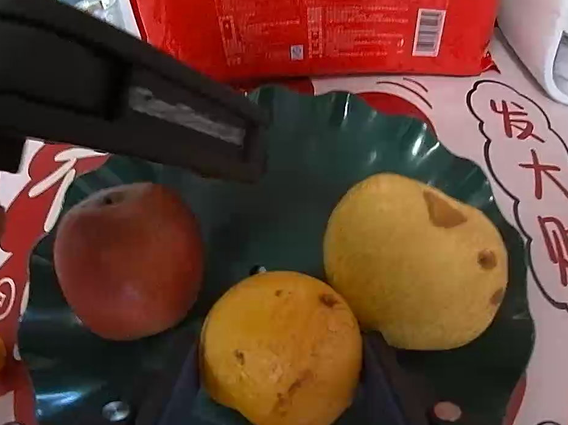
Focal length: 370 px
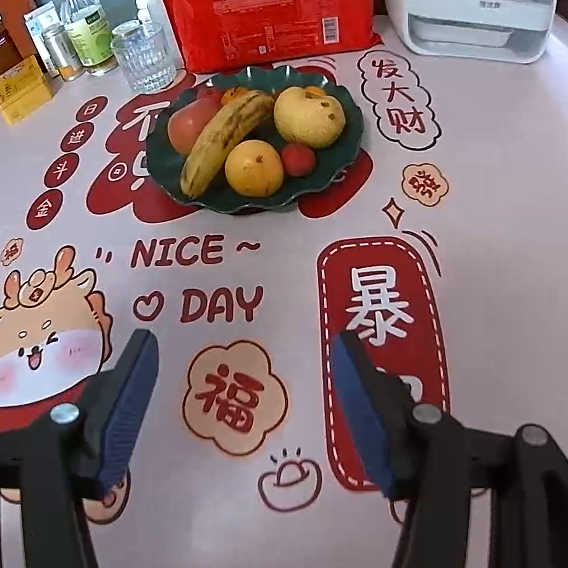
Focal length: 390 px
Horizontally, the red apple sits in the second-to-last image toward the left.
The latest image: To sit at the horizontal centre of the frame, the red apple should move right.
